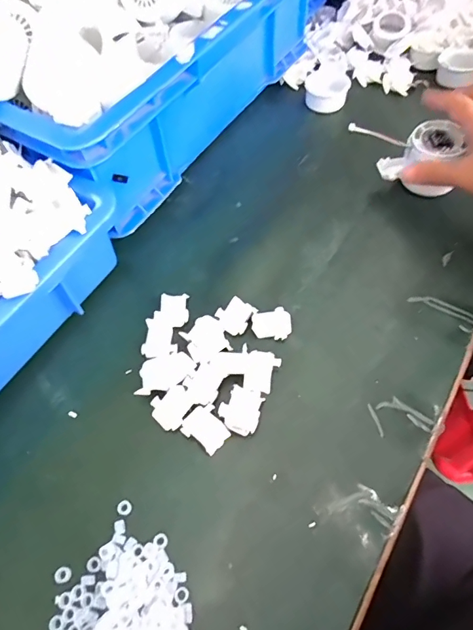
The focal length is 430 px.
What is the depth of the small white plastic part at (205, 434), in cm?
33.1
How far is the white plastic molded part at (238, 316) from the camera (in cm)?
37.9
